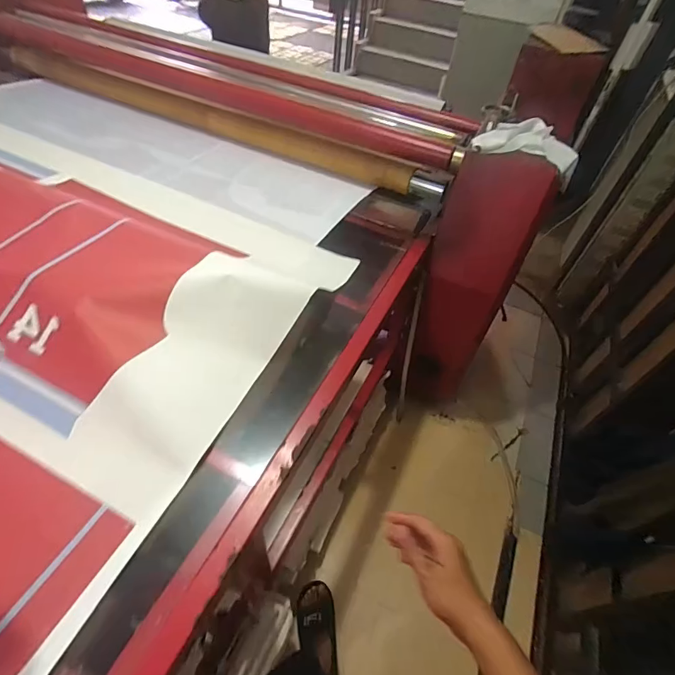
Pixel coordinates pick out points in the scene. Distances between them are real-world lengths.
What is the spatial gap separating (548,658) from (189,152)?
2.073 metres

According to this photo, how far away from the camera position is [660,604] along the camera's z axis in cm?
92.3

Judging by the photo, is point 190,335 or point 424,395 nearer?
point 190,335

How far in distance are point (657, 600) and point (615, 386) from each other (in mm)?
954

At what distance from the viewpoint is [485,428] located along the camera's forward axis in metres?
1.750

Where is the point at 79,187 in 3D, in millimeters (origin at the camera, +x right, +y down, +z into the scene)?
(-803, -465, 1232)

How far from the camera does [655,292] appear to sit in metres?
1.499

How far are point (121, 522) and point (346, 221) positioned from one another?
0.977 metres

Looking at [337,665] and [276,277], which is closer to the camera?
[276,277]

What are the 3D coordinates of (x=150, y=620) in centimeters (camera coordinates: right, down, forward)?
(-26.3, 39.9, 55.9)

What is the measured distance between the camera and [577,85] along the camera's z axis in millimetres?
1109

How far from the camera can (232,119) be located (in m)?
1.596

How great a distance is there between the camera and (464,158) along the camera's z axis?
1.138 m

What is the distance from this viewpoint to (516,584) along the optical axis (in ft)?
4.701

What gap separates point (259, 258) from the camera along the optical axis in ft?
3.552

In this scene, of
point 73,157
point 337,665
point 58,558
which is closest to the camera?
point 58,558

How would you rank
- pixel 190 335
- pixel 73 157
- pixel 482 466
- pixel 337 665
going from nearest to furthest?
pixel 190 335 < pixel 337 665 < pixel 73 157 < pixel 482 466

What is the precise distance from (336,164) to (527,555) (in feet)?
5.284

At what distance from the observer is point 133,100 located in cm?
189.7

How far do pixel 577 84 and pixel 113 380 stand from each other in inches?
54.81

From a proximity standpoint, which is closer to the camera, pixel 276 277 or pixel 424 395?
pixel 276 277

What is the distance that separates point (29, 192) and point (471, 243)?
4.130 ft

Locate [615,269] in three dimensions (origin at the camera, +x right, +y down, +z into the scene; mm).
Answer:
(1420, -349, 2026)
